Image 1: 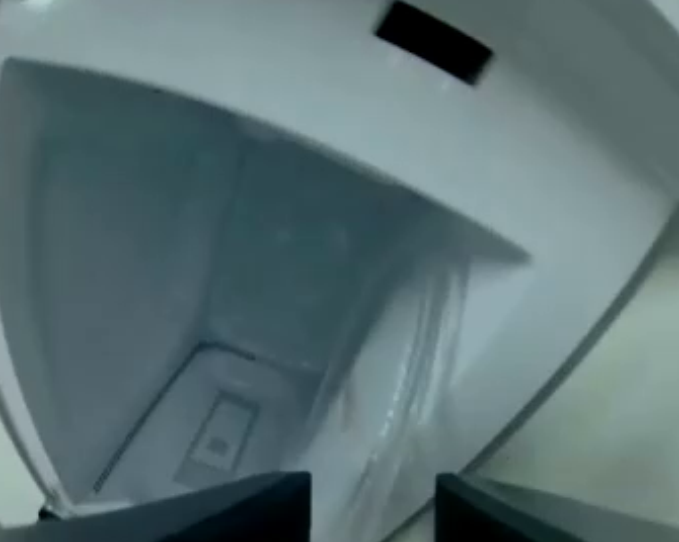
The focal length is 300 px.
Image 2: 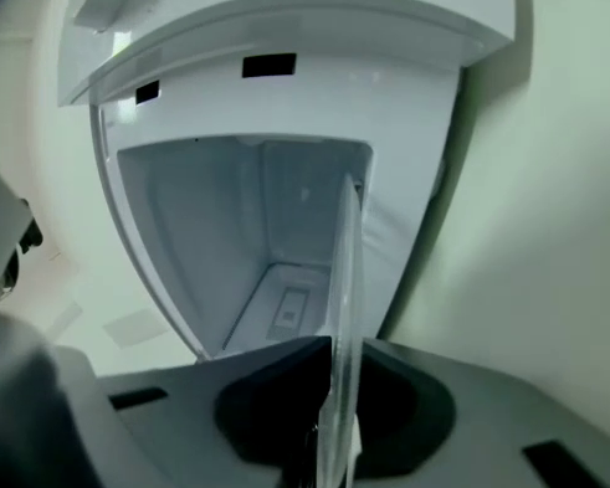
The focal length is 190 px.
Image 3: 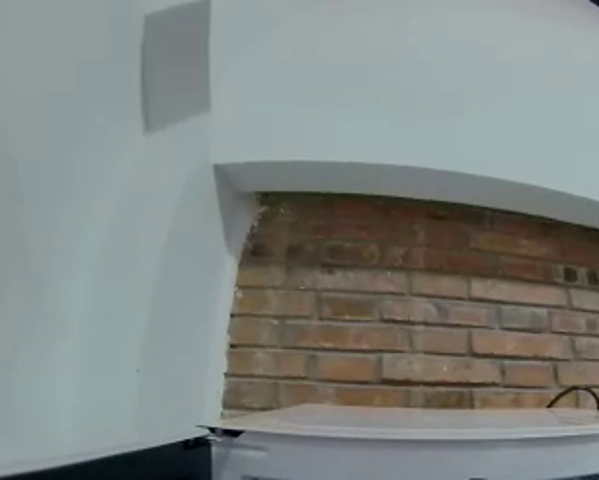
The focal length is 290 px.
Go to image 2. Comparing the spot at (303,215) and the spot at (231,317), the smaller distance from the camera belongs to the spot at (231,317).
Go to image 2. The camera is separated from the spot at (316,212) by 0.374 m.
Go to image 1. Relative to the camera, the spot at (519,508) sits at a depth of 0.051 m.
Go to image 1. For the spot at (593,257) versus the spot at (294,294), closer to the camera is the spot at (593,257).
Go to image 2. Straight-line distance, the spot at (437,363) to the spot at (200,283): 0.243 m.
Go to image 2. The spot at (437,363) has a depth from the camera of 0.057 m.
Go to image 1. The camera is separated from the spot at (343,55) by 0.063 m.
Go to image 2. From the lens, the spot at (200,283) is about 0.218 m away.
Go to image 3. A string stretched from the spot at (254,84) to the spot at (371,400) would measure 0.640 m.
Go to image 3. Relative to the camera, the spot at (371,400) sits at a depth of 0.452 m.
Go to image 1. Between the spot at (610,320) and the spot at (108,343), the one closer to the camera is the spot at (610,320).
